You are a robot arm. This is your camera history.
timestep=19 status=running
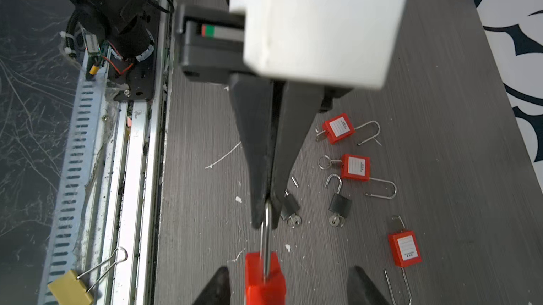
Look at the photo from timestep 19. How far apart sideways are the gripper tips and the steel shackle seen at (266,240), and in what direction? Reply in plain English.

12 mm left.

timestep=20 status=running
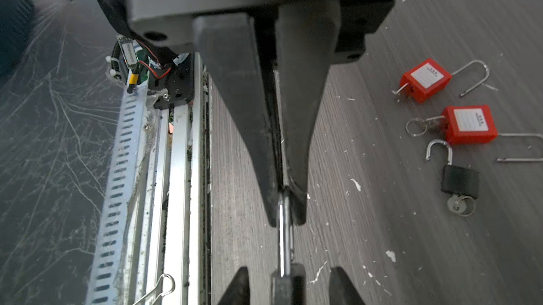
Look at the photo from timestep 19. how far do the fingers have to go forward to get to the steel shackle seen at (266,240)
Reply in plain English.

32 mm more.

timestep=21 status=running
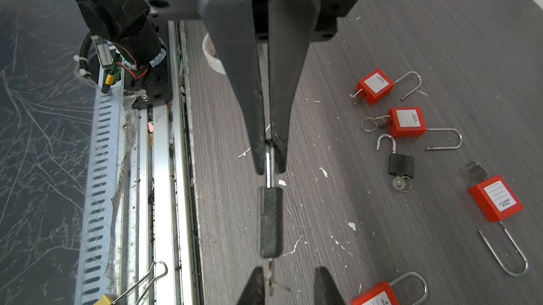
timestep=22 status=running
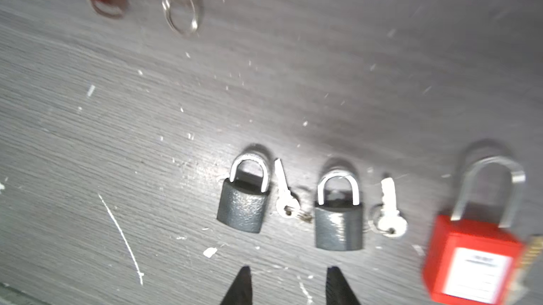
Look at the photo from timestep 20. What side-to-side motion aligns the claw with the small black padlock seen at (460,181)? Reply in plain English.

Something like 182 mm right.

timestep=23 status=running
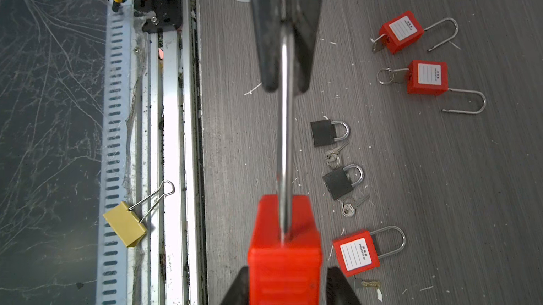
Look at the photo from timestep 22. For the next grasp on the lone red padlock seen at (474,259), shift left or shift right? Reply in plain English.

The answer is right.

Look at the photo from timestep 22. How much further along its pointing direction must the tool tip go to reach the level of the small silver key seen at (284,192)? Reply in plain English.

Something like 70 mm.

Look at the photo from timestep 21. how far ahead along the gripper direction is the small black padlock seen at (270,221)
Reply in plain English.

The small black padlock seen at (270,221): 17 mm.

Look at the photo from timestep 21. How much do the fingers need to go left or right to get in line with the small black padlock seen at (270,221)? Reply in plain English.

Looks like 8 mm left.

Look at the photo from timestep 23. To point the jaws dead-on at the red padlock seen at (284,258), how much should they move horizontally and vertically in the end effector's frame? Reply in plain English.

1 mm left and 31 mm up, roughly.

